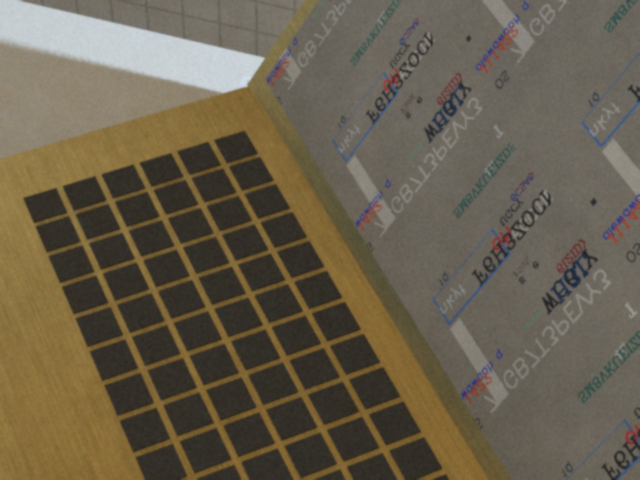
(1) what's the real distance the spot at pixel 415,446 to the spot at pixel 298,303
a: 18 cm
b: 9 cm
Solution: b
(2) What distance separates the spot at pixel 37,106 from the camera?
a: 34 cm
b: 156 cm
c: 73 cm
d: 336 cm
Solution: c
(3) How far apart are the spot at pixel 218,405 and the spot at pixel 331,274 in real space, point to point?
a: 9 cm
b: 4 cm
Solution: a
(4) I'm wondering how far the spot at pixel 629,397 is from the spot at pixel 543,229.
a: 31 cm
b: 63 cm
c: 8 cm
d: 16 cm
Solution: c
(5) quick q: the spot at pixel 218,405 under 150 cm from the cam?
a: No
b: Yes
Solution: b
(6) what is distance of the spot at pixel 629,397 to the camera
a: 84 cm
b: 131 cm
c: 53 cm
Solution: c
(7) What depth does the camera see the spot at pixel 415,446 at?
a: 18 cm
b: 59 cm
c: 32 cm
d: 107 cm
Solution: b
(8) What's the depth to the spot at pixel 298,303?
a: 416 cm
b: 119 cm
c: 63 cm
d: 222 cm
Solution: c
